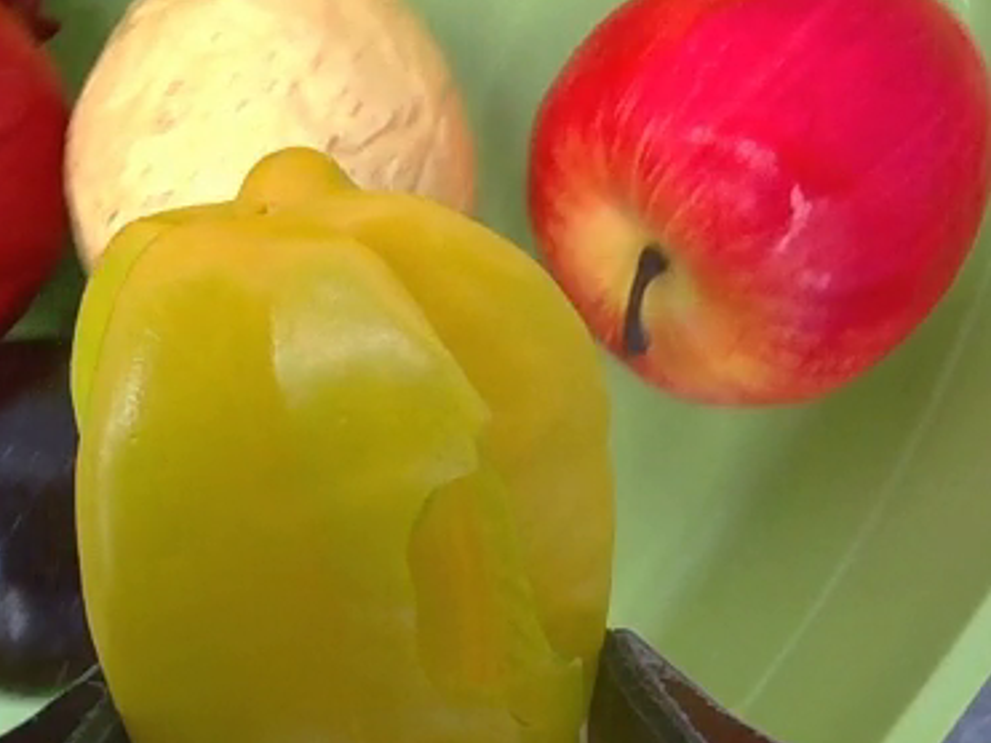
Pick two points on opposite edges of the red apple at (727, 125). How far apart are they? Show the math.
True size ~ 7.3 cm
Edge pixels: (615, 13), (921, 319)
Apparent size = sqrt((921 - 615)**2 + (319 - 13)**2) = 433 px
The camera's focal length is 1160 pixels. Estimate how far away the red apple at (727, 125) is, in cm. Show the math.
Depth = focal length * true size / apparent size = 1160 * 7.3 / 433 = 19.6 cm
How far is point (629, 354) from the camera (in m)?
0.21
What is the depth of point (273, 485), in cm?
10.4
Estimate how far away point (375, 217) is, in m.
0.11
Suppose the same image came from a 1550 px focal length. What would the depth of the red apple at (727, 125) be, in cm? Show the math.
Depth = focal length * true size / apparent size = 1550 * 7.3 / 433 = 26.1 cm
